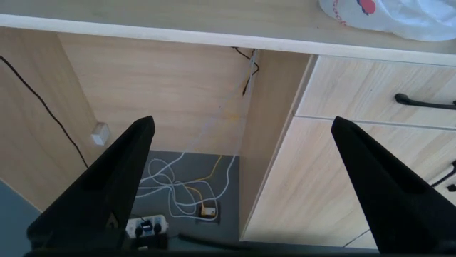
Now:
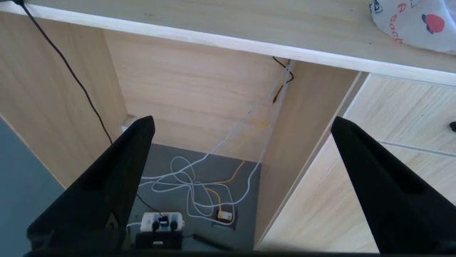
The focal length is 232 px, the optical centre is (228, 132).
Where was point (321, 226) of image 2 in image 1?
[299, 208]
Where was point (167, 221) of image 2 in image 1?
[150, 225]
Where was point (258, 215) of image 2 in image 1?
[241, 206]
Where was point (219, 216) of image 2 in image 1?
[203, 213]
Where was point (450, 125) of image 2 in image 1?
[395, 97]
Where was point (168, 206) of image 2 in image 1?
[150, 210]
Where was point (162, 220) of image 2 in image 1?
[145, 225]
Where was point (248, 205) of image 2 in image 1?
[230, 198]
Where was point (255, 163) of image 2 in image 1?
[231, 157]
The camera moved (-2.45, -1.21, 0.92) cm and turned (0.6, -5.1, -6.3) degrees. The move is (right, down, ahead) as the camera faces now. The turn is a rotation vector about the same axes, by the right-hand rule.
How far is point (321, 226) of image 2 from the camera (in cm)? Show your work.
In image 1: (299, 208)
Lens distortion: small
Without the rotation = (299, 208) rotated by (-0.6, 5.1, 6.3) degrees = (313, 222)
Disparity in x = 313 − 321 = -8 px, too small to triangulate
Depth by eye ≈ 74.6 cm
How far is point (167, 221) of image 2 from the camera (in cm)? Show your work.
In image 1: (150, 225)
Lens distortion: small
Without the rotation = (150, 225) rotated by (-0.6, 5.1, 6.3) degrees = (163, 217)
Disparity in x = 163 − 167 = -4 px, too small to triangulate
Depth by eye ≈ 109.0 cm
